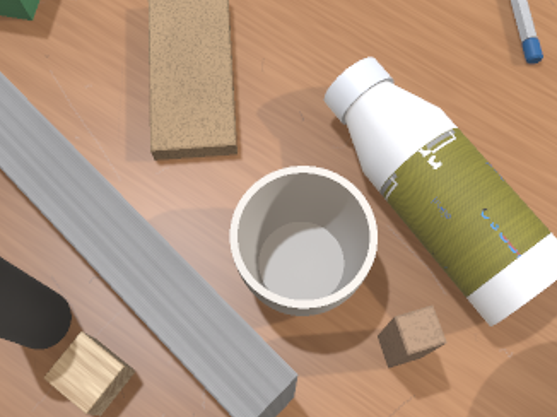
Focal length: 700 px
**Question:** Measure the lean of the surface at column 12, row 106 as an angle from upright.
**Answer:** 90°

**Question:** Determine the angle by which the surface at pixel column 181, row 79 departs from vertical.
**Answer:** 90°

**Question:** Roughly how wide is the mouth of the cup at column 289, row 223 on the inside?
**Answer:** 5.1 centimeters

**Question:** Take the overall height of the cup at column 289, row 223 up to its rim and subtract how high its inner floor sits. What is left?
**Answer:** 4.6 centimeters

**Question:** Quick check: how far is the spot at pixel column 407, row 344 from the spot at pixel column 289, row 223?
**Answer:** 8.9 centimeters

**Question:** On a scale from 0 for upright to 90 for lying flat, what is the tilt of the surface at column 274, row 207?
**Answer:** 10°

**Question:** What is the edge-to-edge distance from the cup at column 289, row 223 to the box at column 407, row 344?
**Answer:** 1.8 centimeters

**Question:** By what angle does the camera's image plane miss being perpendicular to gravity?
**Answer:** 18°

